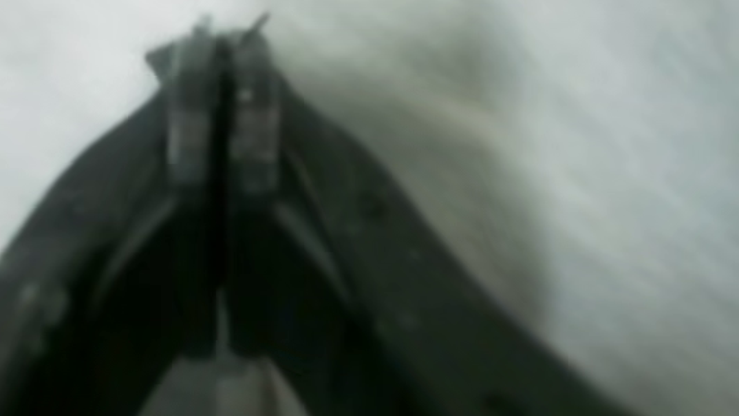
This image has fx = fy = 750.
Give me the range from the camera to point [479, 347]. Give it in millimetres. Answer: 67 millimetres
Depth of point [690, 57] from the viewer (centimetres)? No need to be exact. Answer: 15 centimetres
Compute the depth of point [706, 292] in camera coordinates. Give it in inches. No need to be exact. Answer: 6 inches
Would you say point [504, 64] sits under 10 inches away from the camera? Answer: yes
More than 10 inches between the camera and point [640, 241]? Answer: no
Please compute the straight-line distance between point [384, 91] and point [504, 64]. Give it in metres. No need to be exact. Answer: 0.02 metres
